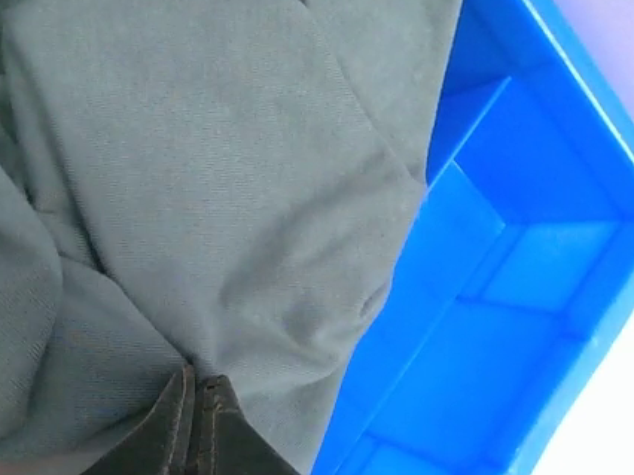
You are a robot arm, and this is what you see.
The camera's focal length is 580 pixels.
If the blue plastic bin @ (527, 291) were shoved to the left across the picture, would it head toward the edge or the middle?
the middle
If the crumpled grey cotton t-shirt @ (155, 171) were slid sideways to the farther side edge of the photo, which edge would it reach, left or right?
right
